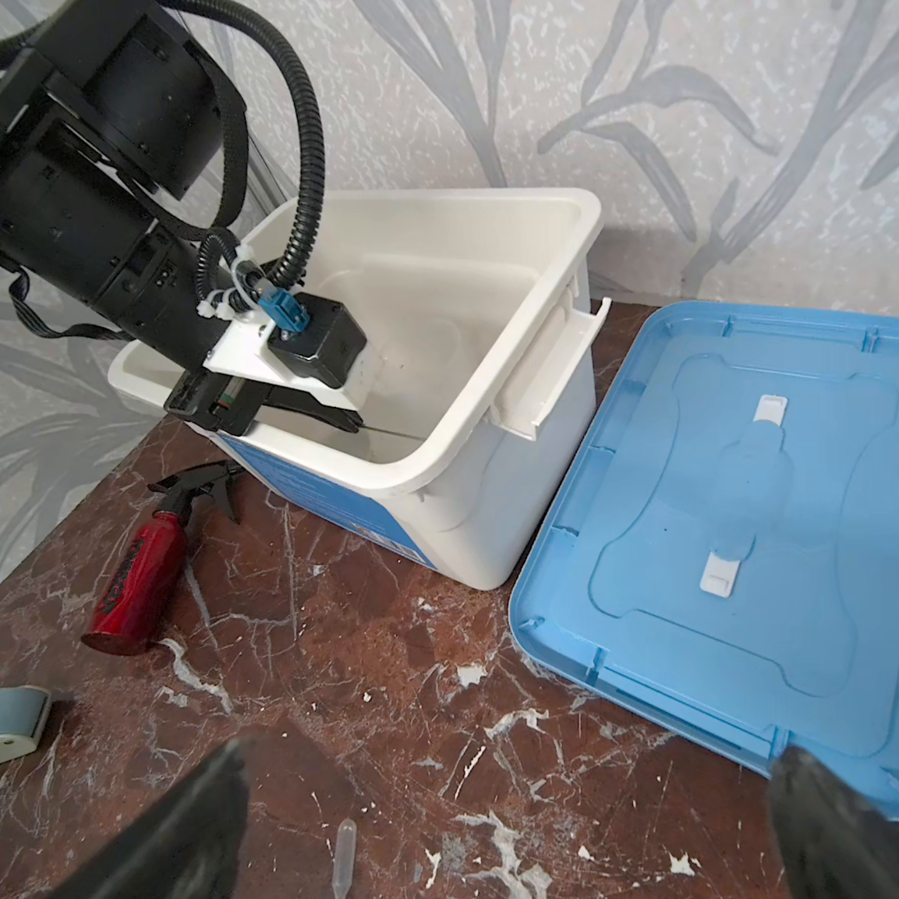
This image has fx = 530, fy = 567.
how much to nudge the hand left or right for the blue lid at [785, 482]
Use centimeters. Format: JSON Positive means left. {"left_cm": -20.4}
In the hand cam, gripper up or down to aim squarely at the pipette at [345, 854]? Format: JSON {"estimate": "down"}
How far does the hand have to reach forward to get level with the pipette at [345, 854], in centimeters? Format: JSON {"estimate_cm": 12.7}
Say whether the pipette at [345, 854] is left of the gripper. Format: JSON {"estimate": true}
distance from camera to the blue lid at [785, 482], in centimeters? Format: JSON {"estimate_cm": 37.0}
